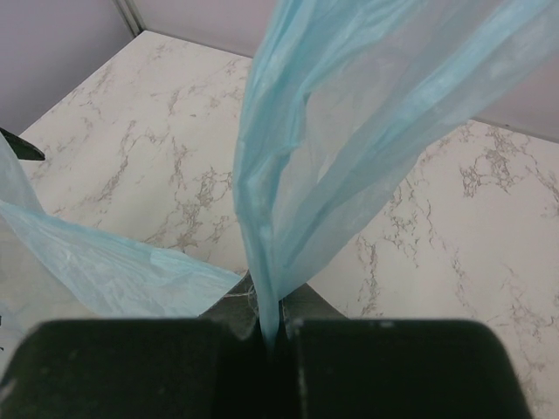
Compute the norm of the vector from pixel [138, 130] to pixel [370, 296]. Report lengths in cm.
47.1 centimetres

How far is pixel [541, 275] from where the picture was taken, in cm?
37.7 centimetres

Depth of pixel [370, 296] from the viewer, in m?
0.392 metres

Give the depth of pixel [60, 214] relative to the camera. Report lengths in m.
0.521 metres

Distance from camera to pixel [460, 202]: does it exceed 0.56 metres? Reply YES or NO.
NO

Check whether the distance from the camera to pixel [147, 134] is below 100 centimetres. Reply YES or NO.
YES

